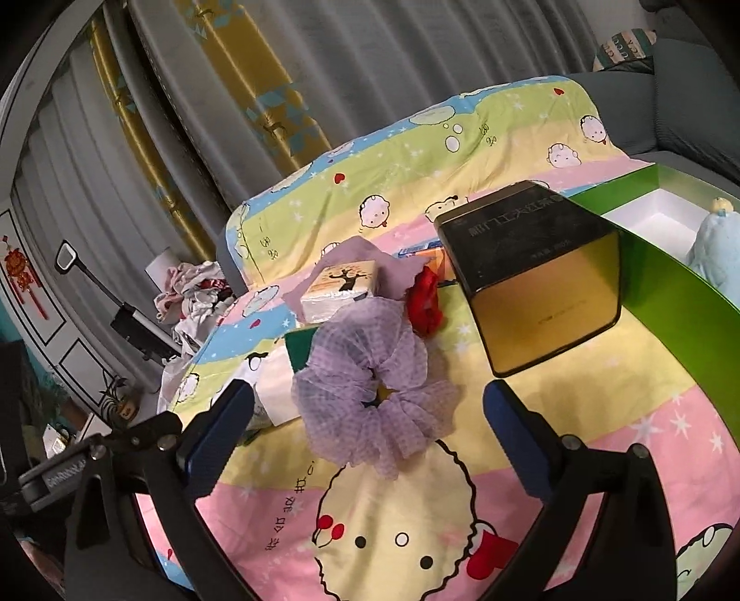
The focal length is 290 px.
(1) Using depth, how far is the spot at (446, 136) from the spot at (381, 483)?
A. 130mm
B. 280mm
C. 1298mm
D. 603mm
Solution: D
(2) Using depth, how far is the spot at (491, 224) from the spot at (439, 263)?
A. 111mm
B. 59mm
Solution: A
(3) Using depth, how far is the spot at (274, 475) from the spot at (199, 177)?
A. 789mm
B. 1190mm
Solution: B
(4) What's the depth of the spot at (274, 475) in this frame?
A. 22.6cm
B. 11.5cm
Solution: A
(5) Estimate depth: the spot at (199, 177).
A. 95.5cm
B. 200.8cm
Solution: A
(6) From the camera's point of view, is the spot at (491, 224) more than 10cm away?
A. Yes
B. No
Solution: A
